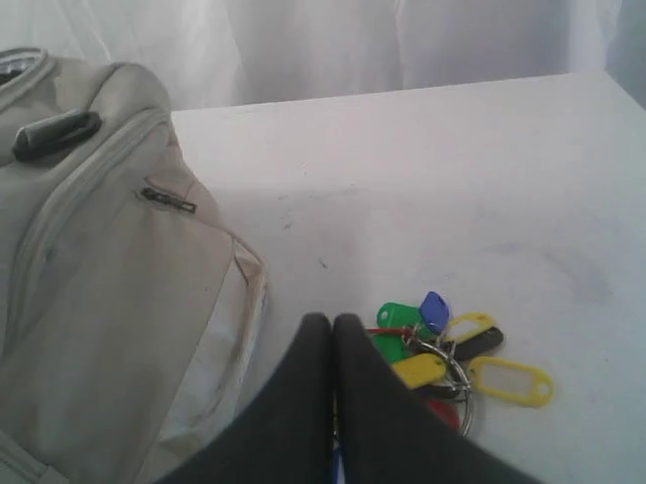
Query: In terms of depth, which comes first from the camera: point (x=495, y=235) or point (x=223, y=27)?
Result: point (x=495, y=235)
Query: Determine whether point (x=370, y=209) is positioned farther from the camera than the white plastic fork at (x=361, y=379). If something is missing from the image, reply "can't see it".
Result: can't see it
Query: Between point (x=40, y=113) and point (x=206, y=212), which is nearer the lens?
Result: point (x=40, y=113)
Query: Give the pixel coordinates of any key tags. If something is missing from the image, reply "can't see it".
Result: (x=444, y=348)
